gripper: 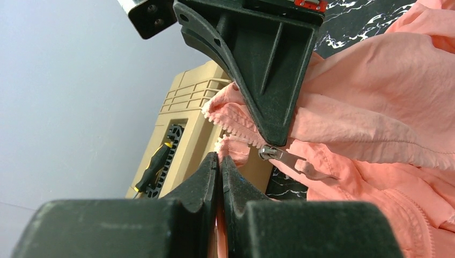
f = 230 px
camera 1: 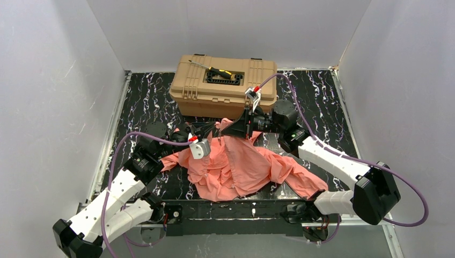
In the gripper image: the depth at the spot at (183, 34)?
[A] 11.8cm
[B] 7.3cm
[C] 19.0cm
[C] 19.0cm
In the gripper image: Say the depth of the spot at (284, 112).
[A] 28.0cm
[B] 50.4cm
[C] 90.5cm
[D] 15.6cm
[D] 15.6cm
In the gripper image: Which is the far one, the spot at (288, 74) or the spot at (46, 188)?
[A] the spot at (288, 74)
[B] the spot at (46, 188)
[B] the spot at (46, 188)
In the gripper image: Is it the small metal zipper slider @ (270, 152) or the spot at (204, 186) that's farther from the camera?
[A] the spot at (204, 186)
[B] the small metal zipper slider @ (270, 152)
[B] the small metal zipper slider @ (270, 152)
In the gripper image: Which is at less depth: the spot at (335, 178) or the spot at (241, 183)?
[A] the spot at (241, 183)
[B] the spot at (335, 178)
[A] the spot at (241, 183)
